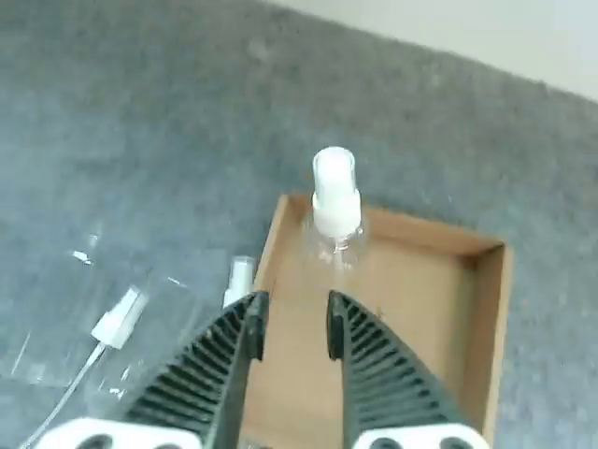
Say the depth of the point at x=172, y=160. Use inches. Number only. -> 13.3
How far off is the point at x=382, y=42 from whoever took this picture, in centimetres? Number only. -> 36.5
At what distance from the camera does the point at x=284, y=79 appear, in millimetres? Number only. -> 357
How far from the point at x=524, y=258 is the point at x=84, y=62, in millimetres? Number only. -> 394
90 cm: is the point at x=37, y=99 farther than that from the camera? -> no
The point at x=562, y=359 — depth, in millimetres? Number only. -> 282
